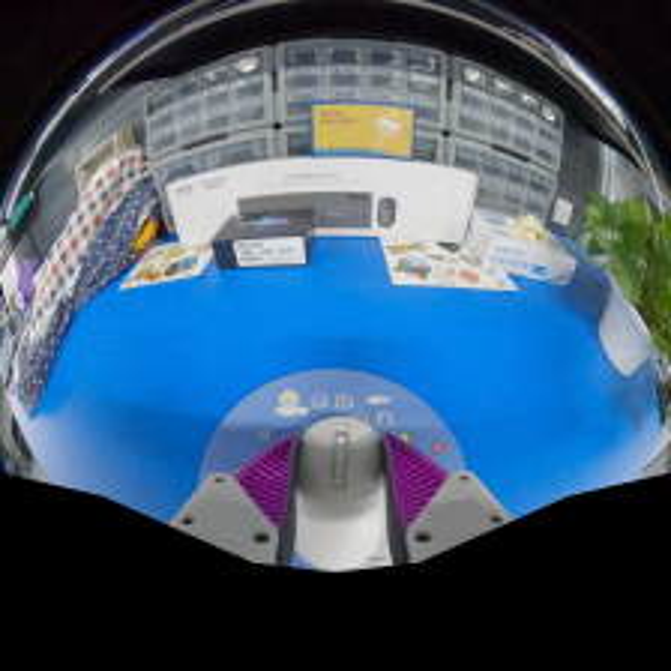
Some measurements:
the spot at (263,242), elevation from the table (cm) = 4.3
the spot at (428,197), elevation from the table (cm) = 8.3
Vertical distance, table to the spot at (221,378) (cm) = 0.0
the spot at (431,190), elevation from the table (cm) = 9.7
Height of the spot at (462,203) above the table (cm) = 8.3
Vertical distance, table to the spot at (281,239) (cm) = 4.5
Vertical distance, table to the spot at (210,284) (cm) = 0.0
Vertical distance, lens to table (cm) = 20.5
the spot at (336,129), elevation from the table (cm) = 18.6
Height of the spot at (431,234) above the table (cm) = 1.6
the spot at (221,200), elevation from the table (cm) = 8.4
